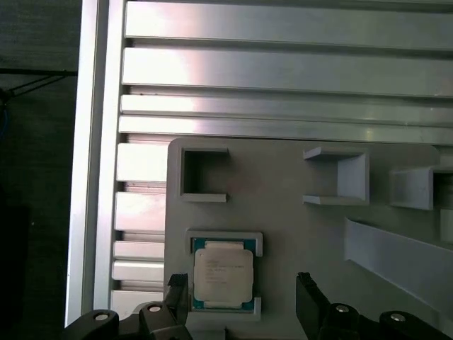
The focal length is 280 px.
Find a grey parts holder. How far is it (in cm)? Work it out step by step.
Pixel: (419, 188)
Opposite edges: (421, 167), (421, 209)
Span in pixels = 209 - 167 = 42 px
Actual span ≈ 2.8 cm
Depth = focal length · actual span / span in pixels = 280 · 2.8 / 42 = 18.7 cm
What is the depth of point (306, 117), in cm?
23.1
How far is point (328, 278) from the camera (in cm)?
21.9
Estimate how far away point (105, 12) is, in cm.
23.5
